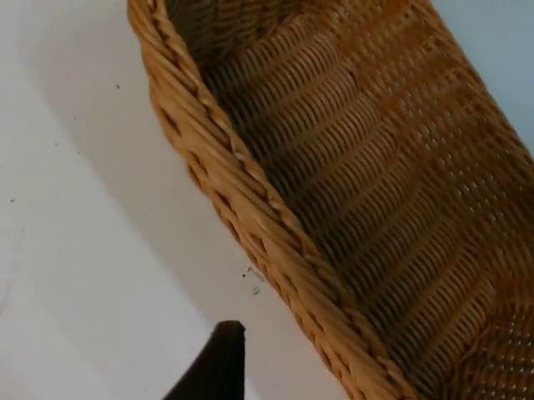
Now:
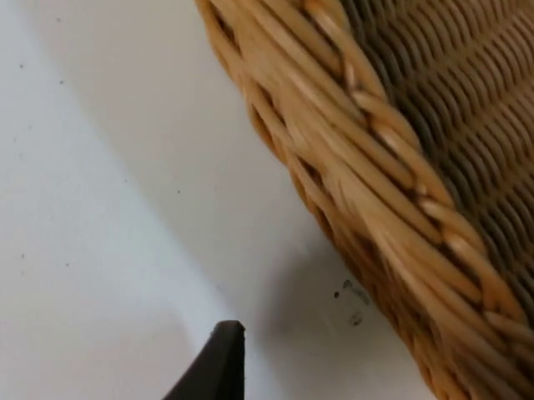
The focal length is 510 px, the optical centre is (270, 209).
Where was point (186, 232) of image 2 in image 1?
[153, 247]
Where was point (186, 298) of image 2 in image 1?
[155, 285]
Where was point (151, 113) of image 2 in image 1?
[130, 178]
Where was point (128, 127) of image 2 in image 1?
[118, 186]
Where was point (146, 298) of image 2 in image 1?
[131, 285]
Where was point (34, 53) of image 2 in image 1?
[62, 146]
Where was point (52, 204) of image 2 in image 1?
[75, 230]
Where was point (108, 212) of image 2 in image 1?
[108, 235]
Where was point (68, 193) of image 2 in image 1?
[84, 224]
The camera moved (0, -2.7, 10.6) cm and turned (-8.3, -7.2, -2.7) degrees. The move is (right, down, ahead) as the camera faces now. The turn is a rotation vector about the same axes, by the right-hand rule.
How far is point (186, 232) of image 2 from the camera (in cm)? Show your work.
In image 1: (153, 247)
Lens distortion: small
Without the rotation = (153, 247) rotated by (8.3, 7.2, 2.7) degrees = (219, 169)
Disparity in y = 169 - 232 = -63 px
Pixels from centre = 169 - 209 = -40 px
Depth = (focal length * move down - pixels from centre * move ahead) / disparity = (510 * (-2.7) - (-40) * 10.6) / (-63) = (-1377 - (-424)) / (-63) = -953 / (-63) = 15.1 cm
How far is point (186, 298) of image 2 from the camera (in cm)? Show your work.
In image 1: (155, 285)
Lens distortion: small
Without the rotation = (155, 285) rotated by (8.3, 7.2, 2.7) degrees = (220, 206)
Disparity in y = 206 - 298 = -92 px
Pixels from centre = 206 - 209 = -3 px
Depth = (focal length * move down - pixels from centre * move ahead) / disparity = (510 * (-2.7) - (-3) * 10.6) / (-92) = (-1377 - (-31.8)) / (-92) = -1345.2 / (-92) = 14.6 cm
